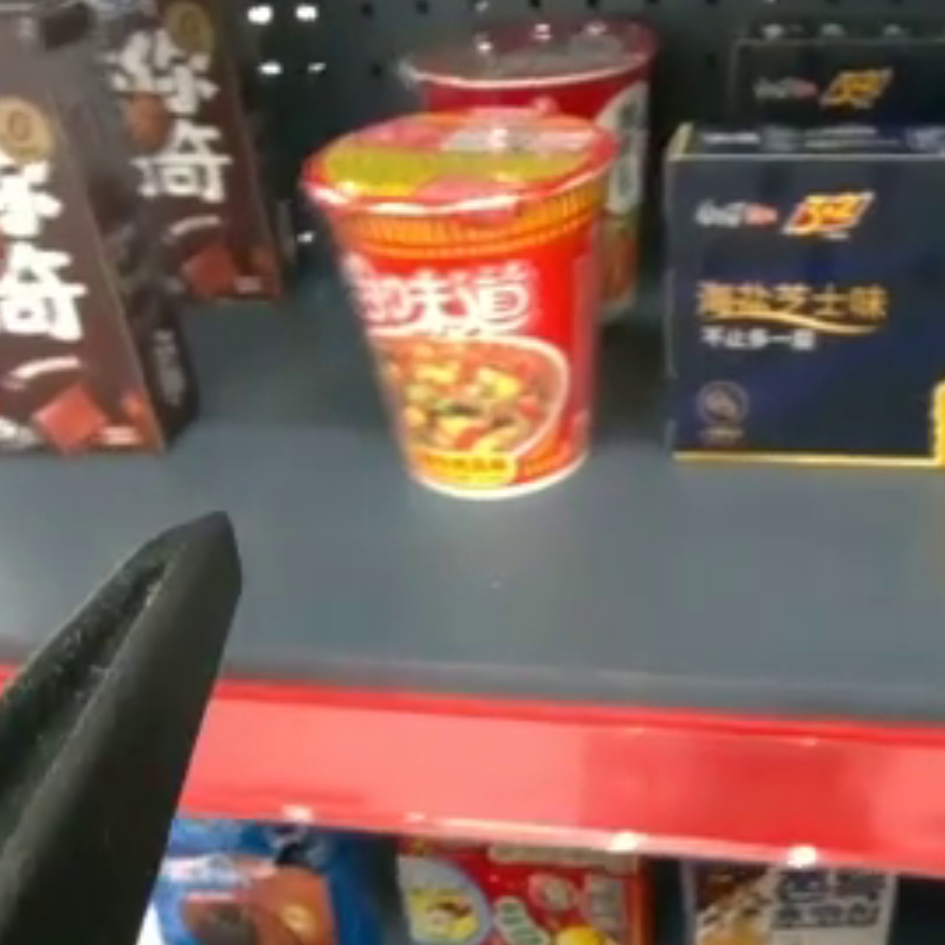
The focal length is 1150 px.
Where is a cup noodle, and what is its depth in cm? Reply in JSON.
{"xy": [470, 295], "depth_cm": 33.1}
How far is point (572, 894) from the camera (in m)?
0.65
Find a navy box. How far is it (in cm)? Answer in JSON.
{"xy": [943, 313], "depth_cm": 34.9}
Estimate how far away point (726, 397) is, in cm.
37.7
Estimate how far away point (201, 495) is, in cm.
38.7
